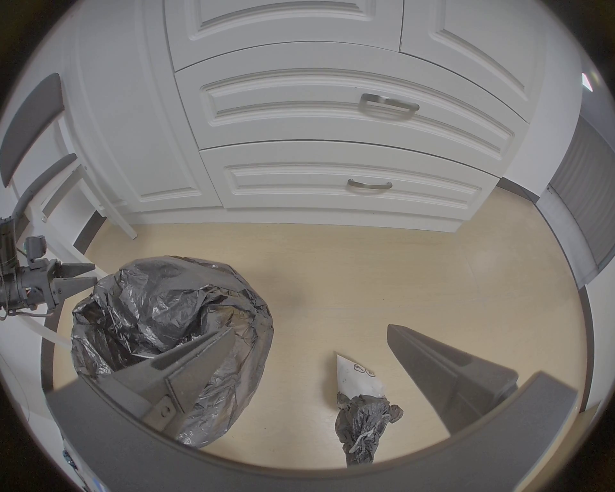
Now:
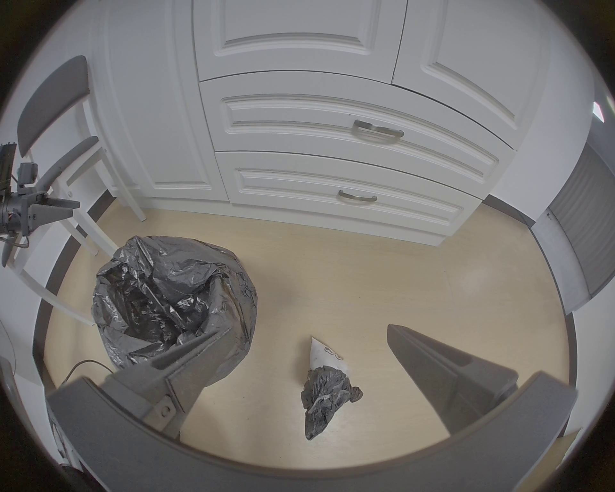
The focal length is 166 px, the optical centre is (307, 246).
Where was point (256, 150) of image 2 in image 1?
[247, 142]
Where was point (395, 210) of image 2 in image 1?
[410, 197]
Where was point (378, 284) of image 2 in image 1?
[401, 282]
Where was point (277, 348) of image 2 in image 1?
[297, 370]
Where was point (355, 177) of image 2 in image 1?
[366, 163]
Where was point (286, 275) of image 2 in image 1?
[297, 284]
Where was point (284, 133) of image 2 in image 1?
[279, 117]
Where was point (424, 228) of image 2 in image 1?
[442, 214]
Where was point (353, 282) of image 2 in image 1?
[374, 282]
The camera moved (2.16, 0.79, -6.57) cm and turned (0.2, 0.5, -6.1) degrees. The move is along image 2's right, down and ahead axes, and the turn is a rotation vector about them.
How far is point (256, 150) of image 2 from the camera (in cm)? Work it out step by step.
In image 1: (247, 142)
Lens distortion: too large to triangulate
Estimated depth ≈ 36.6 cm
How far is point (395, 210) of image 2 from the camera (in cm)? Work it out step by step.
In image 1: (410, 197)
Lens distortion: too large to triangulate
Estimated depth ≈ 45.9 cm
